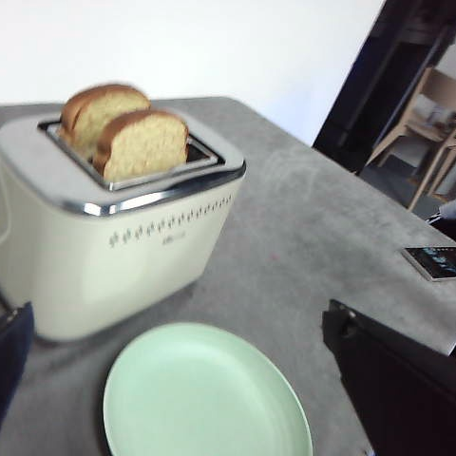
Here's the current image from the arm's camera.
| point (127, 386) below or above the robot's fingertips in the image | Below |
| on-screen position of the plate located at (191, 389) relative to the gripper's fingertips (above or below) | Below |
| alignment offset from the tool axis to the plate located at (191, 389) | Right by 0.4 inches, down by 9.1 inches |
